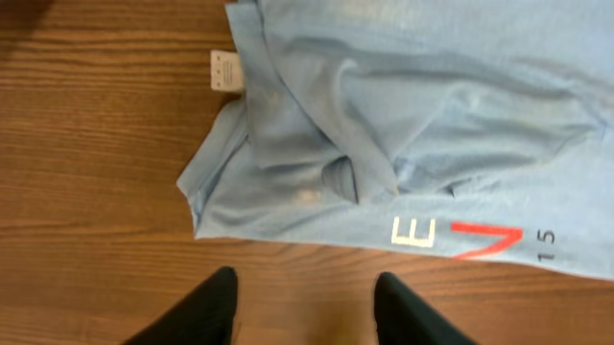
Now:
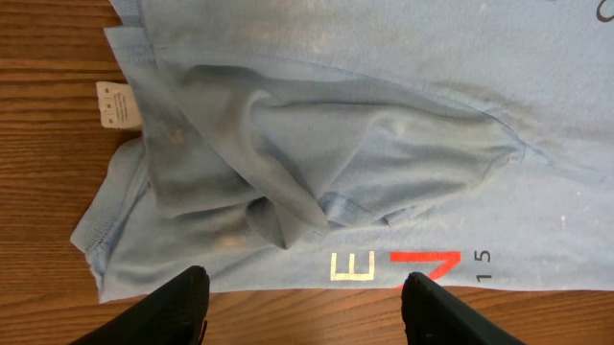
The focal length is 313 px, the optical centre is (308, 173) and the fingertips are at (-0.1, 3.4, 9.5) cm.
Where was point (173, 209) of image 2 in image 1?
[265, 160]
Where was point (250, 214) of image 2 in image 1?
[328, 172]
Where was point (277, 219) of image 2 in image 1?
[354, 176]
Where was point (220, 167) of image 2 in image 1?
[306, 127]
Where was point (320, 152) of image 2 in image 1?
[397, 118]
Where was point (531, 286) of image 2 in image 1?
[597, 272]
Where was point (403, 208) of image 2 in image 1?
[470, 177]
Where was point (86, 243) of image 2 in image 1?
[189, 188]
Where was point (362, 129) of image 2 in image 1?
[438, 99]
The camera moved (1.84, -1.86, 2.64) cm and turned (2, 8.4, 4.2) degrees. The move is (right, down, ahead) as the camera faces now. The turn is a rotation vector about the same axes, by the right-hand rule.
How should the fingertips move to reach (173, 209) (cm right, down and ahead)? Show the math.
Match in image 1: (265, 160)
Lens distortion: small
With the camera's turn undone = (265, 160) rotated by (-2, -8.4, -4.2) degrees = (217, 176)
Parallax in x = 217 − 173 = 44 px
Pixels from centre = 217 − 308 = -91 px
Depth = (focal length × move right − pixels from centre × move ahead) ÷ parallax = (313 × 1.84 − (-91) × 2.64) ÷ 44 = (575.92 − (-240.24)) ÷ 44 = 816.16 ÷ 44 = 18.5 cm
Right of the camera = (x − centre x) × depth ÷ focal length = (173 − 308) × 18.5 ÷ 313 = -8.0 cm
Down from the camera = (y − centre y) × depth ÷ focal length = (209 − 173) × 18.5 ÷ 313 = 2.1 cm
From the fingertips = (right, down, depth) − fingertips = (-8.0, 2.1, 18.5) − (-0.1, 3.4, 9.5) = (-7.9, -1.3, 9.0) cm
If I closed now, would that point be between the fingertips? no
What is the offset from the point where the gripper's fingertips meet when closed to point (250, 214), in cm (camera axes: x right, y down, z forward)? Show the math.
Match in image 1: (328, 172)
Lens distortion: small
With the camera's turn undone = (328, 172) rotated by (-2, -8.4, -4.2) degrees = (282, 183)
Parallax in x = 282 − 250 = 32 px
Pixels from centre = 282 − 308 = -26 px
Depth = (focal length × move right − pixels from centre × move ahead) ÷ parallax = (313 × 1.84 − (-26) × 2.64) ÷ 32 = (575.92 − (-68.64)) ÷ 32 = 644.56 ÷ 32 = 20.1 cm
Right of the camera = (x − centre x) × depth ÷ focal length = (250 − 308) × 20.1 ÷ 313 = -3.7 cm
Down from the camera = (y − centre y) × depth ÷ focal length = (214 − 173) × 20.1 ÷ 313 = 2.6 cm
From the fingertips = (right, down, depth) − fingertips = (-3.7, 2.6, 20.1) − (-0.1, 3.4, 9.5) = (-3.6, -0.8, 10.6) cm
If I closed now, would that point be between the fingertips? no
